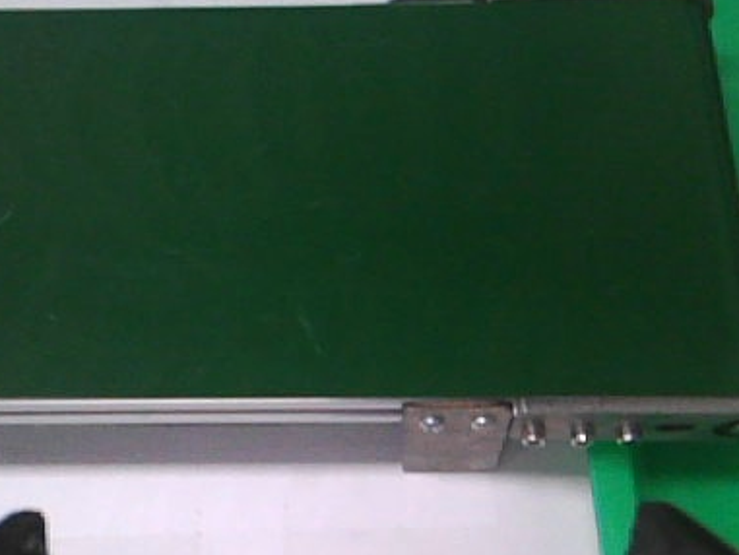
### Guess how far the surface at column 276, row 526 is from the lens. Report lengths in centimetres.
about 34.0 centimetres

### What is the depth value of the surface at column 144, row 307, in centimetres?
about 30.1 centimetres

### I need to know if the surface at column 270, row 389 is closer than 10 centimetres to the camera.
no

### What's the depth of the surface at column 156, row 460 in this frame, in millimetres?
about 350 millimetres

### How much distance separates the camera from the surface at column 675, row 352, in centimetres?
about 29.3 centimetres

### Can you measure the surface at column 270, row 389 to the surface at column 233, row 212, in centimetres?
about 6.3 centimetres

